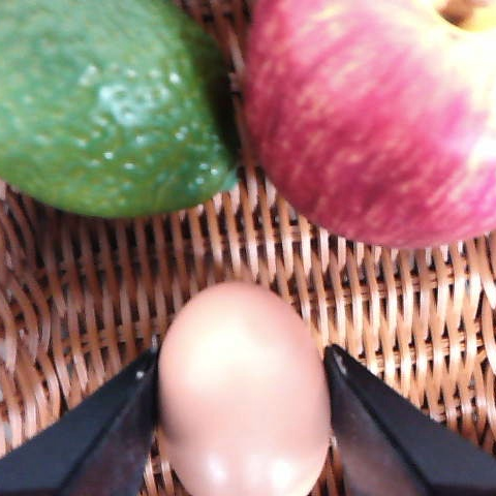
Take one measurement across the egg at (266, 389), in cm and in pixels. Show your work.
True size ≈ 3.8 cm
Edges: (159, 389), (327, 389)
Size in the image = 327 − 159 = 168 px
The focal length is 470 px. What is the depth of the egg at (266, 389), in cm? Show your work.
Distance = focal length × true size ÷ size in the image = 470 × 3.8 ÷ 168 = 10.6 cm
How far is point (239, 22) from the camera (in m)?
0.126
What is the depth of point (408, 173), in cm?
7.1
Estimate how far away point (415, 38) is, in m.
0.064
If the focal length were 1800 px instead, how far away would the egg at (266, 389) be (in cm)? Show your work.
Distance = focal length × true size ÷ size in the image = 1800 × 3.8 ÷ 168 = 40.7 cm
